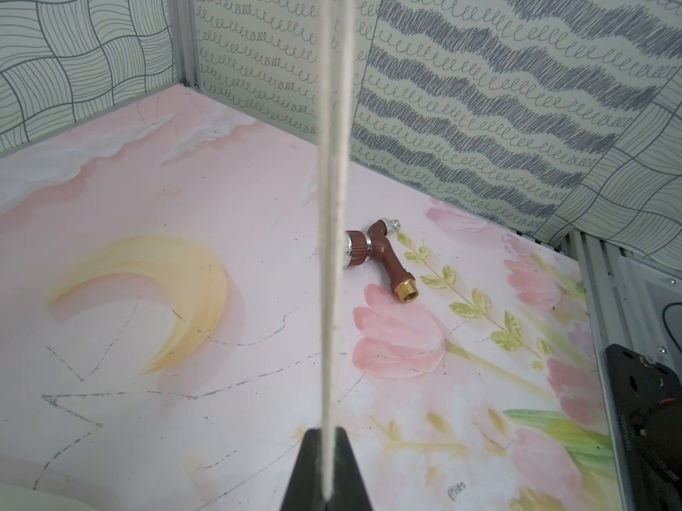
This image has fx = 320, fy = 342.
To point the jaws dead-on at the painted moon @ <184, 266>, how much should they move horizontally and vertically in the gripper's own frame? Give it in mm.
left 146 mm, down 63 mm
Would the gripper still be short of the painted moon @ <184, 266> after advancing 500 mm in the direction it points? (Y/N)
N
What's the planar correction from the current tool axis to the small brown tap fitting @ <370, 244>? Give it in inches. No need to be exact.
right 2 in, down 2 in
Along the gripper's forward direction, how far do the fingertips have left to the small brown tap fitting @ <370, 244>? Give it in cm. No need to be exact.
roughly 27 cm
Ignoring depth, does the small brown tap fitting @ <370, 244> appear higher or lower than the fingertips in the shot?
higher
